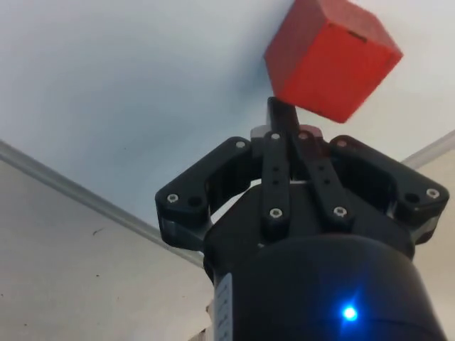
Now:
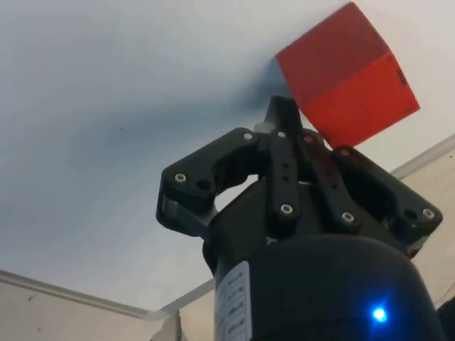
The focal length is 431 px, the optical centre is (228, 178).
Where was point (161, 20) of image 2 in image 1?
out of view
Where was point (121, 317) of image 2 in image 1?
[182, 269]
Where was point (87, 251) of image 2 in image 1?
[163, 170]
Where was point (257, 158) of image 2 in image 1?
moved
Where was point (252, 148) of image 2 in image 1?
moved
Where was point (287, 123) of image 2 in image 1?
moved
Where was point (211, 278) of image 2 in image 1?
hidden
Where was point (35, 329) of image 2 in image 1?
[93, 273]
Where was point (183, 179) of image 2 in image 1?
moved
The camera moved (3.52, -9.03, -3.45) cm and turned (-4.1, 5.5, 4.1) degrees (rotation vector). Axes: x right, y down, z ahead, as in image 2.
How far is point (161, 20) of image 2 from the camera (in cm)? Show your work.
In image 1: out of view, so can't triangulate
Depth by eye: about 22.2 cm
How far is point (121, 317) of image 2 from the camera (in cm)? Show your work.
In image 1: (182, 269)
Lens distortion: small
Corrected for the turn = (182, 269) rotated by (4.1, -5.5, -4.1) degrees = (146, 243)
Shift in y = 243 - 317 = -74 px
Pixels from centre = 243 - 178 = 65 px
Depth = (focal length * move down - pixels from centre * move ahead) / shift = (431 * (-9.03) - 65 * (-3.45)) / (-74) = (-3891.93 - (-224.25)) / (-74) = -3667.68 / (-74) = 49.6 cm
